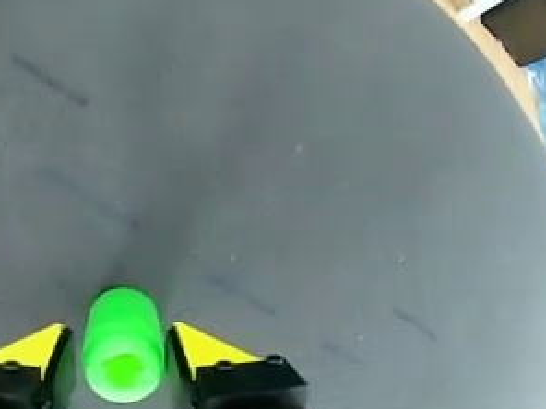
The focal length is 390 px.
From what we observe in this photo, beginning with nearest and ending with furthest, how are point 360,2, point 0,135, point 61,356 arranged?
1. point 61,356
2. point 0,135
3. point 360,2

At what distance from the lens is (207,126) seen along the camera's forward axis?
154 millimetres

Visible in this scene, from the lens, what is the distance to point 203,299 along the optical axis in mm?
152

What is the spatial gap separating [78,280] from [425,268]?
16.6cm

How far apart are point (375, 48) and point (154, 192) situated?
0.438 feet

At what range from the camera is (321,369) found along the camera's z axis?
17.1 centimetres

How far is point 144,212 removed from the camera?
0.144m

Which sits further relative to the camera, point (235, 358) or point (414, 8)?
point (414, 8)

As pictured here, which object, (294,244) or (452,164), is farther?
(452,164)

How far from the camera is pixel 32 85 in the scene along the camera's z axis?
129 mm

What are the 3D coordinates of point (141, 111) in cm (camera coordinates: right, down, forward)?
(-5.1, -3.7, 14.5)

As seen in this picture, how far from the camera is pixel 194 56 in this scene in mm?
154

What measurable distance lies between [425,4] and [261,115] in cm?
14.1

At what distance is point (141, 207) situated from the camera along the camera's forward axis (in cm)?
14.4

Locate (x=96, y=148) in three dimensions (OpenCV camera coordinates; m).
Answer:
(-0.067, -0.022, 0.138)

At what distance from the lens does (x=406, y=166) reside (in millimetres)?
190

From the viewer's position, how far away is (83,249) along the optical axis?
13.5 centimetres

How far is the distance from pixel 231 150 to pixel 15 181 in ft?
0.288

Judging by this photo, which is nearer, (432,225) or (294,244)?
(294,244)

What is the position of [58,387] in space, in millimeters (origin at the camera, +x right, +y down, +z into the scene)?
(-55, 52, 87)

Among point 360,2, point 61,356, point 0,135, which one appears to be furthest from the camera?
point 360,2

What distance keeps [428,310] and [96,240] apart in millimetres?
170

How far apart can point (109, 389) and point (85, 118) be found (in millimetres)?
102
